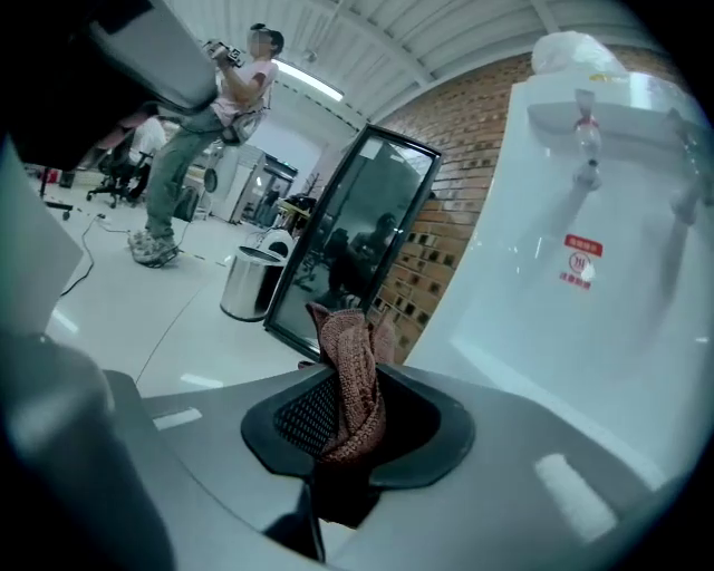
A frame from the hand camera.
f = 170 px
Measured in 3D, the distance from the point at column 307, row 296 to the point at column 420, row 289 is 18 inches.
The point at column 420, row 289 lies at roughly 26 inches from the camera.
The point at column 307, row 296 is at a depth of 26 inches.
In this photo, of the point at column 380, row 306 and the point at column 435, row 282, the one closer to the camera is the point at column 435, row 282.
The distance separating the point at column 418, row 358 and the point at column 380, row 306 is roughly 26 inches.
